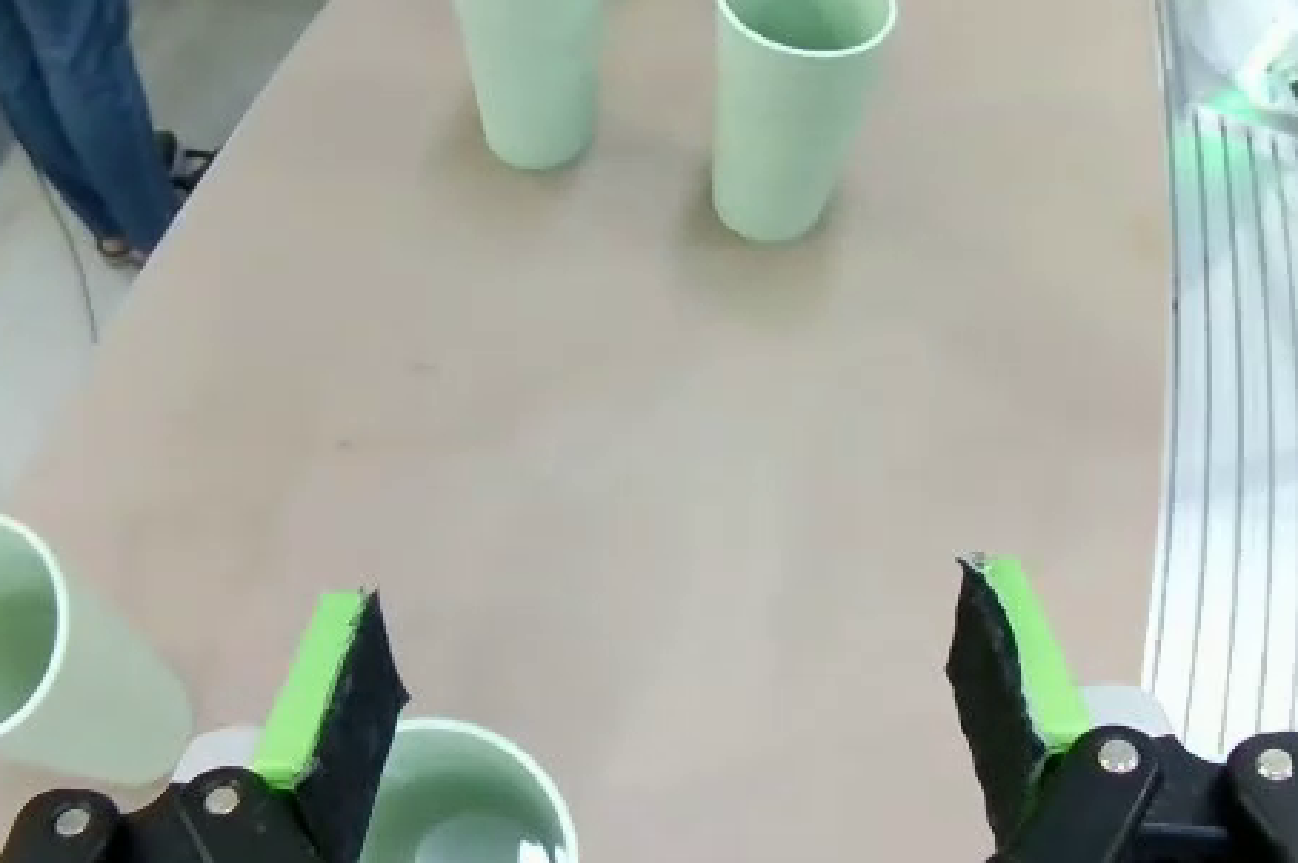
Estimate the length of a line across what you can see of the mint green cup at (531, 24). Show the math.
True size ≈ 7.6 cm
Edge pixels: (458, 24), (601, 24)
Apparent size = 601 − 458 = 143 px
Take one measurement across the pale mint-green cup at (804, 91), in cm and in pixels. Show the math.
True size ≈ 7.6 cm
Edge pixels: (717, 90), (868, 92)
Apparent size = √((868 − 717)² + (92 − 90)²) = 151 px
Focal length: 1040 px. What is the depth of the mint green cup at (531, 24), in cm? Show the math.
Distance from the camera = focal length × true size ÷ apparent size = 1040 × 7.6 ÷ 143 = 55.3 cm
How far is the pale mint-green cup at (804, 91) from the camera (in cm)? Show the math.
Distance from the camera = focal length × true size ÷ apparent size = 1040 × 7.6 ÷ 151 = 52.3 cm
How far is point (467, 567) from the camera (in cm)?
49.4
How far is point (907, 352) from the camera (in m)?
0.55
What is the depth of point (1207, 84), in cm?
85.7
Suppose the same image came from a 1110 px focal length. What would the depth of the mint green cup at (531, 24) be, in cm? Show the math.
Distance from the camera = focal length × true size ÷ apparent size = 1110 × 7.6 ÷ 143 = 59.0 cm
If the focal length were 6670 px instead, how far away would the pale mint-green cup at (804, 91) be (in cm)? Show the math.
Distance from the camera = focal length × true size ÷ apparent size = 6670 × 7.6 ÷ 151 = 335.7 cm
